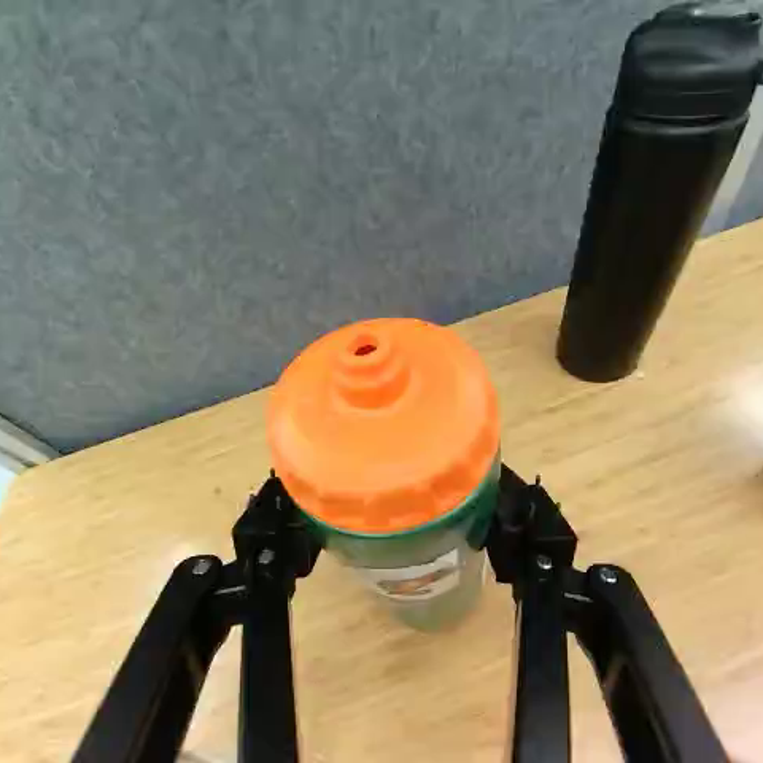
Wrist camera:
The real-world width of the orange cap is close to 6.2 cm.
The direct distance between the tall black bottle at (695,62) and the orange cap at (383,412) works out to 23.2 cm.
